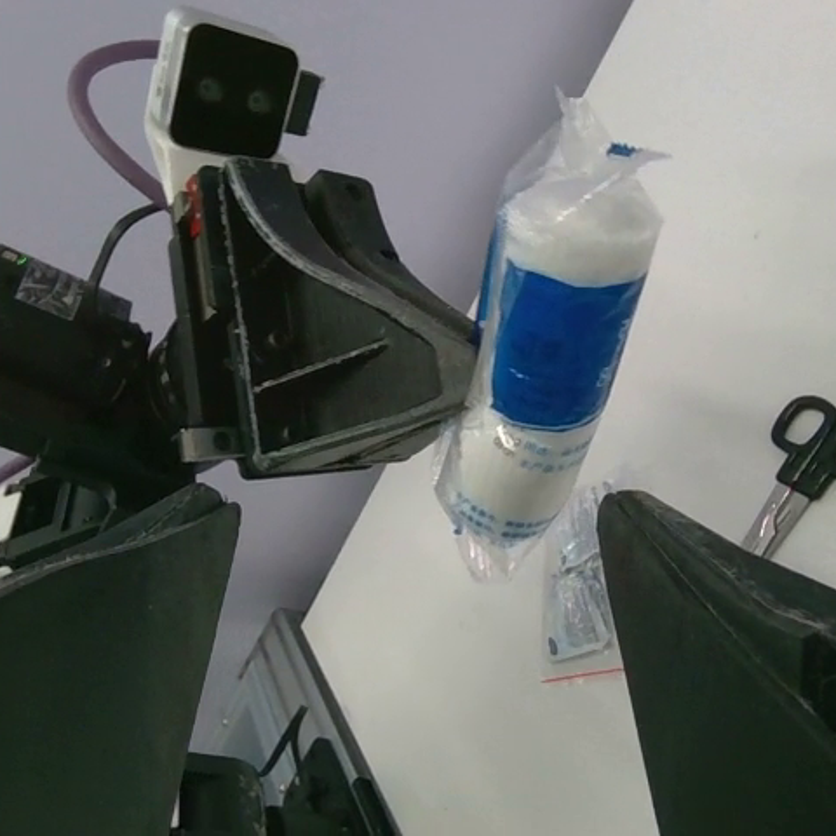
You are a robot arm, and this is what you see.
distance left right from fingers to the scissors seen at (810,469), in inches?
right 8 in
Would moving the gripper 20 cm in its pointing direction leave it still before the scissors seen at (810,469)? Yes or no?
no
